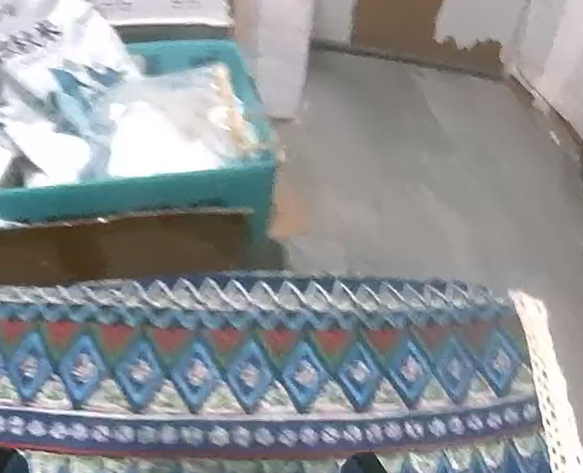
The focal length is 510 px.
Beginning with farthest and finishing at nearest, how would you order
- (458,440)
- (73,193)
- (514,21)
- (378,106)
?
(514,21), (378,106), (73,193), (458,440)

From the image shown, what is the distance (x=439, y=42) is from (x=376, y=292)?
1489 millimetres

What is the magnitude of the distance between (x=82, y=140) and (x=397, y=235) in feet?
2.183

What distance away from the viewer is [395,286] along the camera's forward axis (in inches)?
14.63

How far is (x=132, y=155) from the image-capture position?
50.0 centimetres

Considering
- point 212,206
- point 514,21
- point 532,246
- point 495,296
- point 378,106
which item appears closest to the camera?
point 495,296

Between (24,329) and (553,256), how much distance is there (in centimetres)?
108.9

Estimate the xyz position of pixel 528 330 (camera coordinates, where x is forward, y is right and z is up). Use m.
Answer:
(0.356, 0.183, -0.062)

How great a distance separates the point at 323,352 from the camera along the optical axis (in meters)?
0.338

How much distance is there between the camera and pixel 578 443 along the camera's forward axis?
302mm

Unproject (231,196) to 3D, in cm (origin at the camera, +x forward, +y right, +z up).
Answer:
(51.0, -5.9, 4.0)

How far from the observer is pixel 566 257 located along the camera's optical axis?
107.0 centimetres

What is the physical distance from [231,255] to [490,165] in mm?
933

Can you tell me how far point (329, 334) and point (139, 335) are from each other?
127mm

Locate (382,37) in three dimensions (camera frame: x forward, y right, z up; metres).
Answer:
(1.577, 0.320, 0.655)

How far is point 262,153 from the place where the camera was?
507 millimetres

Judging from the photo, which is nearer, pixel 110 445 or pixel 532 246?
pixel 110 445

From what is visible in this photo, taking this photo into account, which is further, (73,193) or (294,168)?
(294,168)

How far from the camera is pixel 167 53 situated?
25.55 inches

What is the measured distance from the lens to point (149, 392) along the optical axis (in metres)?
0.303

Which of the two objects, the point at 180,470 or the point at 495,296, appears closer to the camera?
the point at 180,470

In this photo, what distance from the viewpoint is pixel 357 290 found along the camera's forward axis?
364 millimetres

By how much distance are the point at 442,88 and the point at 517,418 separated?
1.387m
